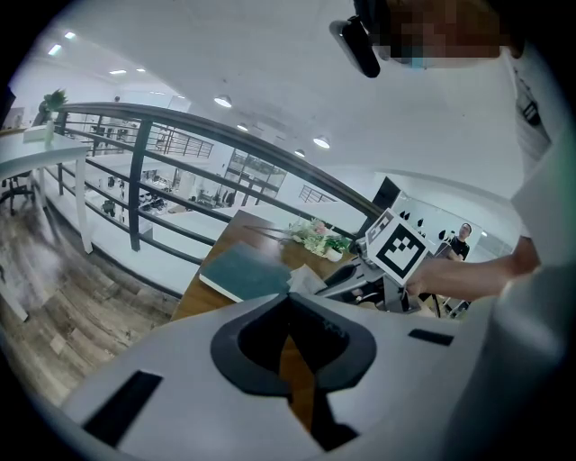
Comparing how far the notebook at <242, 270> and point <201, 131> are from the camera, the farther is point <201, 131>.
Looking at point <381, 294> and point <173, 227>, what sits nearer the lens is point <381, 294>.
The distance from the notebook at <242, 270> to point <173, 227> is 27.4in.
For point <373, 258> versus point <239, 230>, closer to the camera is point <373, 258>.
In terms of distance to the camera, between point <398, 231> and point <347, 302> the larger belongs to point <347, 302>.
